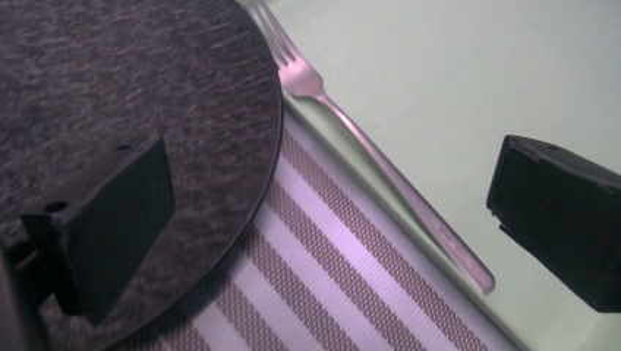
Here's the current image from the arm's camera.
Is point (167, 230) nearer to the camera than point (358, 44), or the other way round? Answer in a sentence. In this photo, of point (358, 44) and point (167, 230), the one closer to the camera is point (167, 230).
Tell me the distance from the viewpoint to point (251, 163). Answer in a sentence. The distance between the lens and point (251, 163) is 13.9 centimetres.
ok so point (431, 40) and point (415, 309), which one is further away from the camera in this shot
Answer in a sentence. Of the two, point (431, 40) and point (415, 309), the farther is point (431, 40).
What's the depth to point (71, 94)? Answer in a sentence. Relative to the camera, point (71, 94) sits at a depth of 14.9 centimetres.
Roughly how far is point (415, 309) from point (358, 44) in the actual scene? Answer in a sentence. The distance separating point (415, 309) and point (358, 44) is roughly 15.6 centimetres.
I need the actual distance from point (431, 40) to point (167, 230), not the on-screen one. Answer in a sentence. The vector from point (431, 40) to point (167, 230) has a length of 19.9 centimetres.
